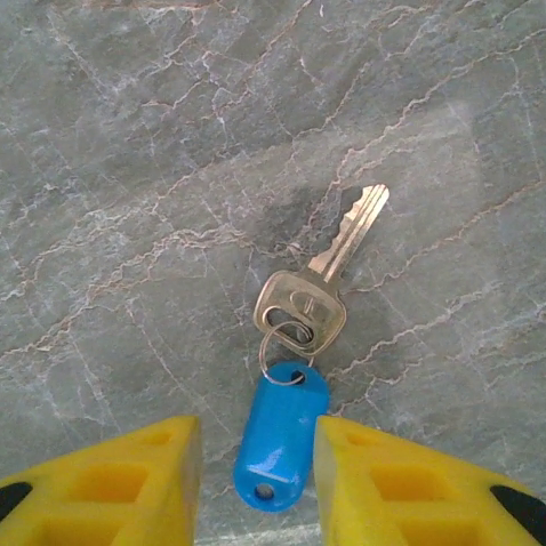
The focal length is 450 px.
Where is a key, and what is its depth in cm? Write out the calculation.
Pixel: (305, 295)
Edge pixels: (280, 340), (382, 185)
Size in the image = √((382 − 280)² + (340 − 185)²) = 186 px
Real size ≈ 5.3 cm
Depth = focal length × real size / size in the image = 450 × 5.3 / 186 = 12.8 cm
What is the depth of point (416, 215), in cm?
12.4
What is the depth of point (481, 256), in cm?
12.3
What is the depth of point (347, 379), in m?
0.131
